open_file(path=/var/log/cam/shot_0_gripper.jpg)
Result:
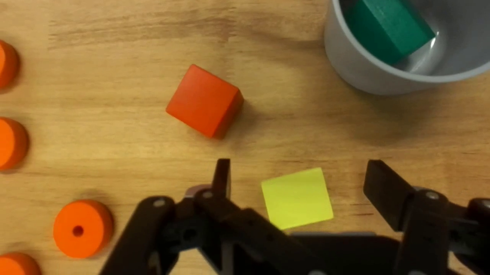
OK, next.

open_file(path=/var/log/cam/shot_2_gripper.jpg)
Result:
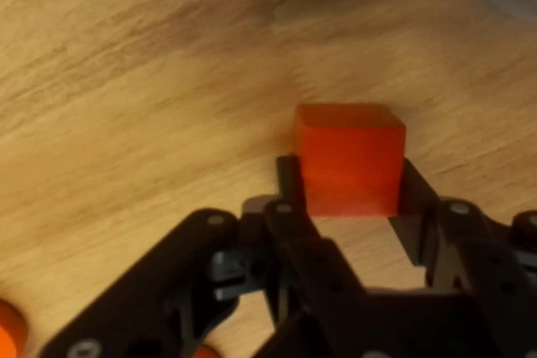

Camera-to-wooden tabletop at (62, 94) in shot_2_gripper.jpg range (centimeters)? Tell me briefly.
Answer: Maybe 16.4 cm.
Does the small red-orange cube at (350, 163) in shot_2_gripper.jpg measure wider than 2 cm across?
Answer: yep
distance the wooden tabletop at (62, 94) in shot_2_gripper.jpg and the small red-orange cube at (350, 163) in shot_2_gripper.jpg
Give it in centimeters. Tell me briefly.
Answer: approx 10.4 cm
